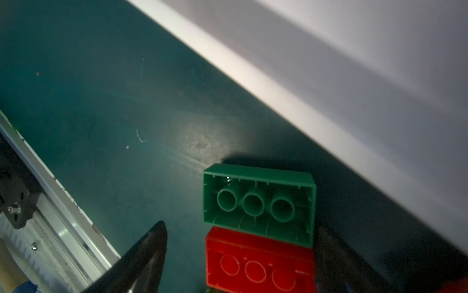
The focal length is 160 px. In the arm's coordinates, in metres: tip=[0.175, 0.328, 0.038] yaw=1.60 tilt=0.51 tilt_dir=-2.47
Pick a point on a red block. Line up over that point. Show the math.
Red block: at (252, 264)
Spot straight below the gripper: (234, 225)
Gap right in the picture ≈ 0.011 m
Gap up in the picture ≈ -0.018 m
Picture right, in the arm's axes = (cos(yaw), sin(yaw)) = (cos(1.60), sin(1.60)) = (-0.029, 1.000)
Picture up, in the arm's axes = (-sin(yaw), cos(yaw)) = (-1.000, -0.029)
Move = gap right × picture right + gap up × picture up = 0.011 × (-0.029, 1.000) + (-0.018) × (-1.000, -0.029) = (0.018, 0.012) m
New position = tip + move = (0.175, 0.328) + (0.018, 0.012) = (0.193, 0.340) m
Length of the move = √(0.018² + 0.012²) = 0.022 m
Lined up before the move (within 0.02 m)? 0.022 ≥ 0.02, so no
